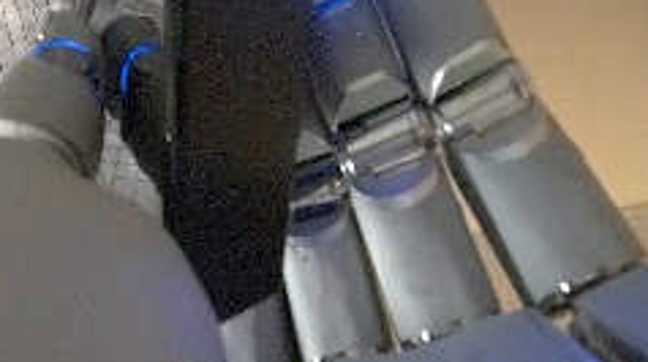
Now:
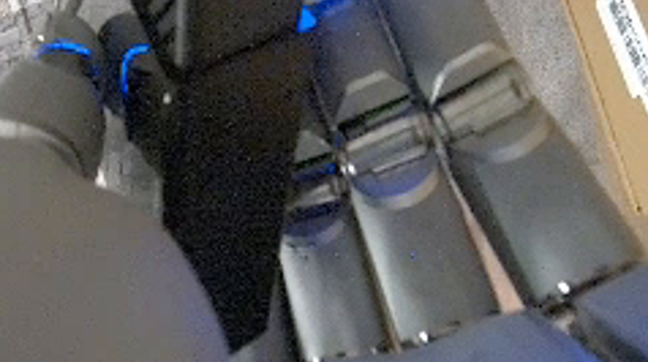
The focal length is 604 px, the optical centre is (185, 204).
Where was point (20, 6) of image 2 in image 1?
out of view
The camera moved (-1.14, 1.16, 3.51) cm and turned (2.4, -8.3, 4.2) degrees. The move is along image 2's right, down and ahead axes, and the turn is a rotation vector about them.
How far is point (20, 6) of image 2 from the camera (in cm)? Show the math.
Match in image 1: out of view, so can't triangulate
Depth by eye ≈ 64.1 cm
